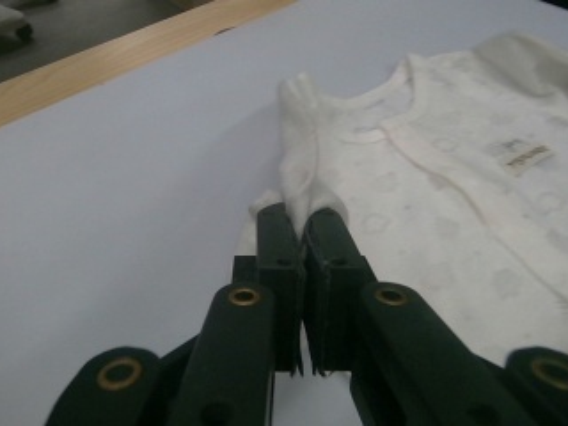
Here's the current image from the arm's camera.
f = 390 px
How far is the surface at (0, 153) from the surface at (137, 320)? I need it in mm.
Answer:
approximately 165 mm
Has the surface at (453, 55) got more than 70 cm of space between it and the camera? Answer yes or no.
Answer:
no
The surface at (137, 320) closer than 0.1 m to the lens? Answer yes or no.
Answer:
no
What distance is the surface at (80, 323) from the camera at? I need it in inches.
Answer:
approximately 7.0 in
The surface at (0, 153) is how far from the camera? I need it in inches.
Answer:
approximately 9.6 in
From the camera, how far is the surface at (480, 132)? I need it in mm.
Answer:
approximately 272 mm
